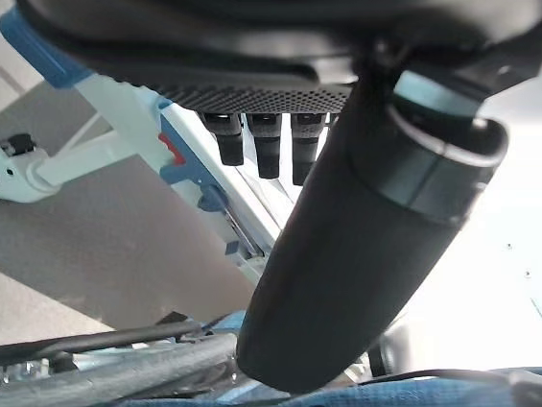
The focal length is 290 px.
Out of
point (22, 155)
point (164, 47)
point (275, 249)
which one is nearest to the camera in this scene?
point (164, 47)

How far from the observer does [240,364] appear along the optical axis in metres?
0.090

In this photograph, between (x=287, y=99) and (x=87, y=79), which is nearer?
(x=287, y=99)

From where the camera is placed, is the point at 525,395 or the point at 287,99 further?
the point at 525,395

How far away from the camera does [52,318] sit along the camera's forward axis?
60.4 cm

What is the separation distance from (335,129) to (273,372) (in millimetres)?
71

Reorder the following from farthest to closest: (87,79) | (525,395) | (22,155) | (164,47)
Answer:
1. (22,155)
2. (87,79)
3. (525,395)
4. (164,47)

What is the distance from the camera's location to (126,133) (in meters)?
0.375

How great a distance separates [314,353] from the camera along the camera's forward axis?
0.251ft

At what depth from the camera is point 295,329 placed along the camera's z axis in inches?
2.90

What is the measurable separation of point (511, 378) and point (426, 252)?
119 millimetres

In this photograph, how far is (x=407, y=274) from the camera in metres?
0.059

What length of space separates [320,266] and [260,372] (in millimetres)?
46

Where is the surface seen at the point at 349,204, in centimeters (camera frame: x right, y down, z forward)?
(1.5, 0.0, 5.6)

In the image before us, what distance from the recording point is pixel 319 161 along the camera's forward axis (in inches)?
2.43

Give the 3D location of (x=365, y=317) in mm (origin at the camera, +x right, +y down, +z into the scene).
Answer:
(22, 26, 66)

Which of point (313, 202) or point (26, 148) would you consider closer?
point (313, 202)

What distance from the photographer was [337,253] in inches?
2.37

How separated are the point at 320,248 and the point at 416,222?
19 millimetres

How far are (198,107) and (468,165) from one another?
6.4cm

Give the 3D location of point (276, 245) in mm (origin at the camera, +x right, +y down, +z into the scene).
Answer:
(2, 11, 74)

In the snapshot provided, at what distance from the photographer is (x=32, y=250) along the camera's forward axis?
0.604 m
